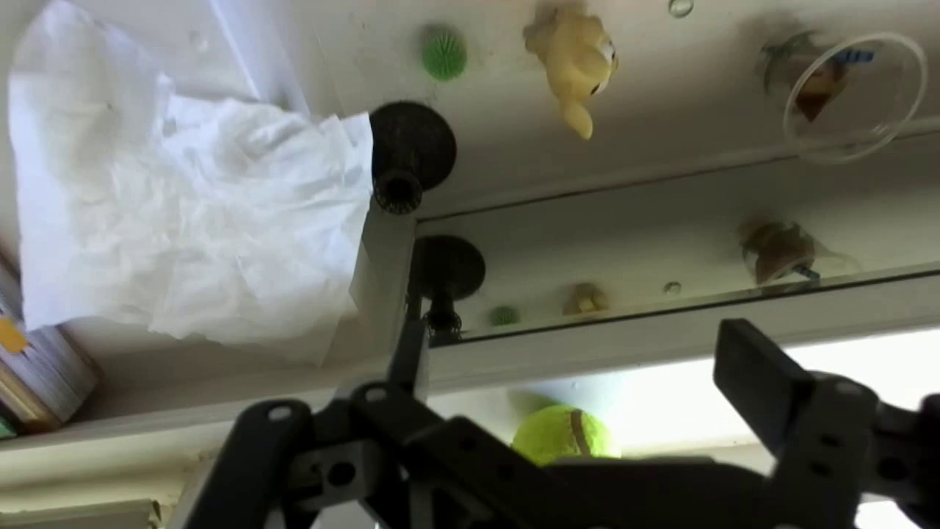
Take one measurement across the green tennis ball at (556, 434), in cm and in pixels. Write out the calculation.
Real span ≈ 5.6 cm
Opposite edges: (513, 439), (607, 429)
Apparent span = √((607 - 513)² + (439 - 429)²) = 95 px
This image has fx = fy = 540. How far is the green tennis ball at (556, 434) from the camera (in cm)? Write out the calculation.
Depth = focal length × real span / apparent span = 540 × 5.6 / 95 = 31.8 cm
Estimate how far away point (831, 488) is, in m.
0.080
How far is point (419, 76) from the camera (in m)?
0.503
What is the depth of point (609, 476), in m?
0.093
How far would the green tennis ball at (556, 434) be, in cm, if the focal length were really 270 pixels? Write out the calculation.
Depth = focal length × real span / apparent span = 270 × 5.6 / 95 = 15.9 cm
